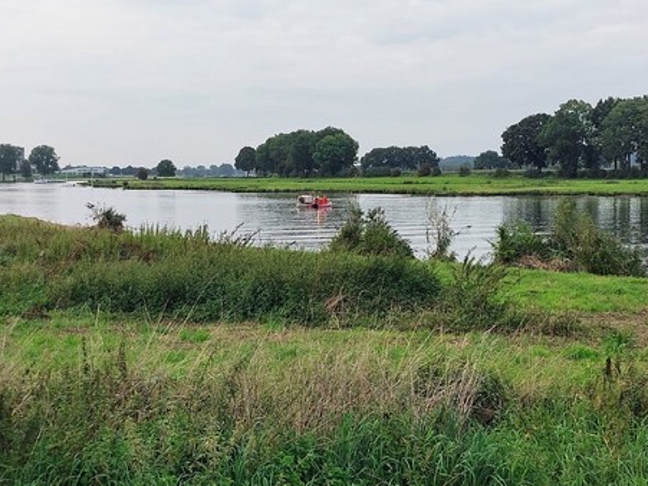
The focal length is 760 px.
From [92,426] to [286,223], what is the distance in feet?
161

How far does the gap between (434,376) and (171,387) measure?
7.80 ft

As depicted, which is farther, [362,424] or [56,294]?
[56,294]

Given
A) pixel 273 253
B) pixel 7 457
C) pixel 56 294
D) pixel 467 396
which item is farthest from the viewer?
pixel 273 253

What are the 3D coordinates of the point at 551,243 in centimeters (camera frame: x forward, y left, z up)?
(2752, -826, -3)

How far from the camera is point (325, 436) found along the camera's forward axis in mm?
6010

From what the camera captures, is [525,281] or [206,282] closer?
[206,282]

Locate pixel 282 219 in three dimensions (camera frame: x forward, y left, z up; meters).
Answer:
(59.22, 3.22, 1.83)

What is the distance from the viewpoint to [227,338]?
34.6 ft

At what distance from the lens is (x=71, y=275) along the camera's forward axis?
51.6 feet

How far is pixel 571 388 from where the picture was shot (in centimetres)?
723

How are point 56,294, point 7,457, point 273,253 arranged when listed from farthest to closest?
point 273,253
point 56,294
point 7,457

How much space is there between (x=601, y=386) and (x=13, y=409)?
16.6 ft

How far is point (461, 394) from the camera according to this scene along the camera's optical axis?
6.59 metres

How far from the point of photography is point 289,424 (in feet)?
20.0

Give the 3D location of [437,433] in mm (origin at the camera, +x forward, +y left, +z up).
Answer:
(6127, -916, -1535)

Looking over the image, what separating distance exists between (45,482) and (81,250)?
1403 centimetres

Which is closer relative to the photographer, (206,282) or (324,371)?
(324,371)

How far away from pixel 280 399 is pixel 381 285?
28.4ft

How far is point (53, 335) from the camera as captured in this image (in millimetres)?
11348

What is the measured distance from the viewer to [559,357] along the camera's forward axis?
31.9 feet

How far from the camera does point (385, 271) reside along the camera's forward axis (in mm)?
15063

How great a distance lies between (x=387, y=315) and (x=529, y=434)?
23.3 ft
